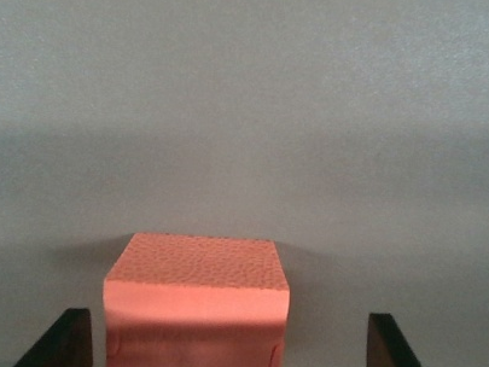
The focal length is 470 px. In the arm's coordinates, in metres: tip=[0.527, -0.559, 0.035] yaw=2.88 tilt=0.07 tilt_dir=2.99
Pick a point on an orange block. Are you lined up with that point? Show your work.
Orange block: pixel (196, 333)
Going straight down, the gripper lands at: (230, 338)
Offset right in the picture ~ -0.010 m
Offset up in the picture ~ 0.012 m
Picture right, in the arm's axes = (cos(yaw), sin(yaw)) = (cos(2.88), sin(2.88)) = (-0.966, 0.259)
Picture up, in the arm's axes = (-sin(yaw), cos(yaw)) = (-0.259, -0.966)
Move = offset right * picture right + offset up * picture up = -0.010 * (-0.966, 0.259) + 0.012 * (-0.259, -0.966) = (0.007, -0.014) m
New position = tip + move = (0.527, -0.559) + (0.007, -0.014) = (0.534, -0.573) m
Length of the move = sqrt(0.007**2 + (-0.014)**2) = 0.016 m
Lined up (within 0.02 m)? 0.016 < 0.02, so yes
